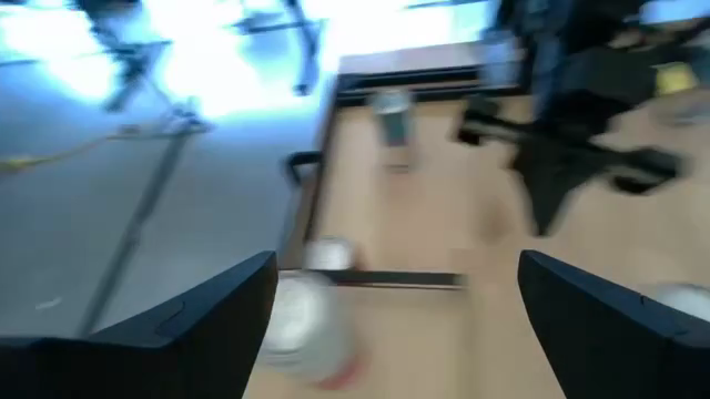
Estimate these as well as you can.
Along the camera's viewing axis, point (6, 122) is 256 cm out.
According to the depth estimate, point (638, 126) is 57 cm from the camera.
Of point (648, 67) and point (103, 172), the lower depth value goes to point (648, 67).
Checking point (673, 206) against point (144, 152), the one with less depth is point (673, 206).
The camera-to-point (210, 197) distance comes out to 183 cm.
